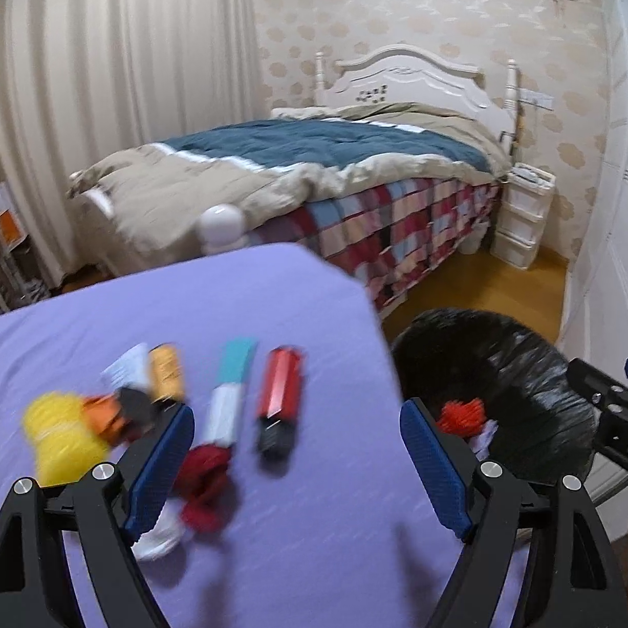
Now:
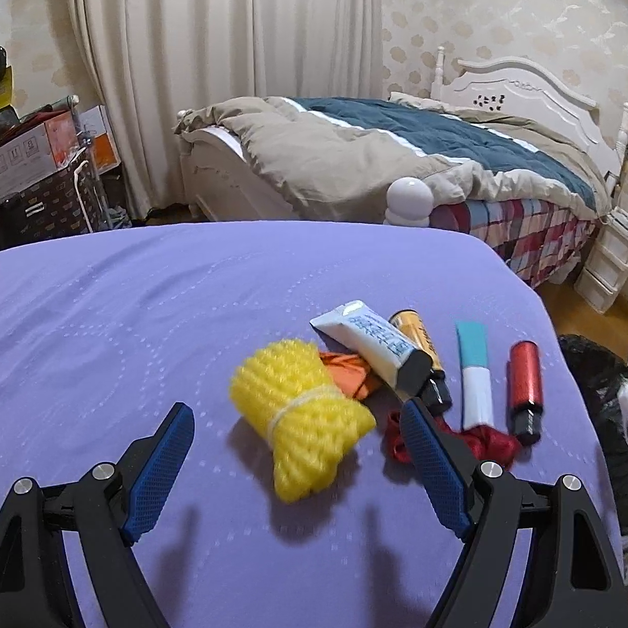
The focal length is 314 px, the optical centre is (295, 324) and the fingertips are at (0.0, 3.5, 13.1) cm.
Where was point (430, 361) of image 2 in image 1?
[144, 392]
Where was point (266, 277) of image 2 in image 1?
[83, 339]
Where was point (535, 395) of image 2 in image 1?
[277, 406]
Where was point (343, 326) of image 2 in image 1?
[109, 372]
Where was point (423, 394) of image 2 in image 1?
[159, 422]
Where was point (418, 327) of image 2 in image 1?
[160, 361]
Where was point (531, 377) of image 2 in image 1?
[275, 387]
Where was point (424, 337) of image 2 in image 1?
[166, 368]
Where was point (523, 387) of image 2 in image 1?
[266, 398]
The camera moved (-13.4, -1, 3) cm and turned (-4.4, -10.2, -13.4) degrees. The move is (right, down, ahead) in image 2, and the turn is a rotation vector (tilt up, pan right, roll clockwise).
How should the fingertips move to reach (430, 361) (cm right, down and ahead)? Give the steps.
Match in image 1: (144, 392)
Lens distortion: too large to triangulate
Estimated depth ~ 15.3 cm
Right of the camera ~ 7.0 cm
Down from the camera ~ 1.9 cm
Offset = (right, down, depth) - fingertips = (7.0, 1.9, 15.3) - (0.0, 3.5, 13.1) = (7.0, -1.6, 2.2) cm
Between the fingers? no
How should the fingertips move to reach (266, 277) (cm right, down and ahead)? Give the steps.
Match in image 1: (83, 339)
Lens distortion: too large to triangulate
Estimated depth ~ 26.3 cm
Right of the camera = (x - centre x) * depth / focal length = (266 - 295) * 26.3 / 314 = -2.4 cm
Down from the camera = (y - centre y) * depth / focal length = (277 - 324) * 26.3 / 314 = -3.9 cm
Offset = (right, down, depth) - fingertips = (-2.4, -3.9, 26.3) - (0.0, 3.5, 13.1) = (-2.4, -7.4, 13.2) cm
Between the fingers? no
